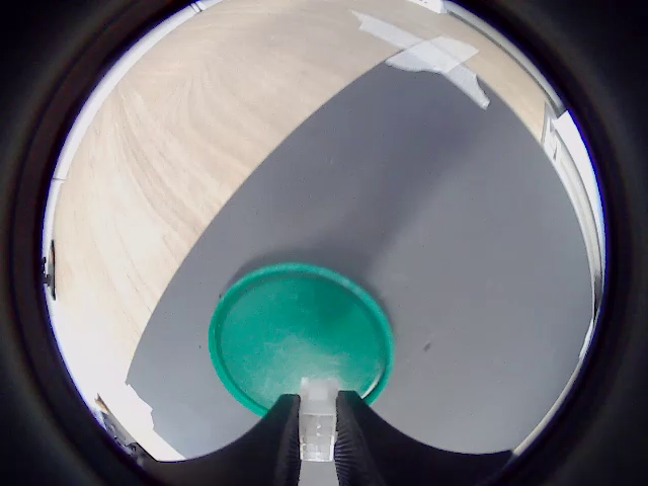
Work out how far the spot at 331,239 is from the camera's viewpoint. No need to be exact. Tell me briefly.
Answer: Estimated at 13 centimetres.
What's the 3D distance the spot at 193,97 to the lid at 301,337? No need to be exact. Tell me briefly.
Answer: Looks like 16 centimetres.
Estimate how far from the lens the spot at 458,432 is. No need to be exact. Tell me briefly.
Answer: Somewhere near 12 centimetres.
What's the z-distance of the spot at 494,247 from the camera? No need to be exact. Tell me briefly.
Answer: I'd estimate 12 centimetres.
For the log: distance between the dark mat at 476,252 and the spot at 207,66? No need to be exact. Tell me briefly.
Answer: Estimated: 21 centimetres.
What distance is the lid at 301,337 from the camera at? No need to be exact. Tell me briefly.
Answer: Approximately 12 centimetres.
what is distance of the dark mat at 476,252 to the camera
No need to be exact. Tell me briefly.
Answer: Around 12 centimetres.
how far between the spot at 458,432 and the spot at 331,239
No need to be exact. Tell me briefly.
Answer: Somewhere around 15 centimetres.
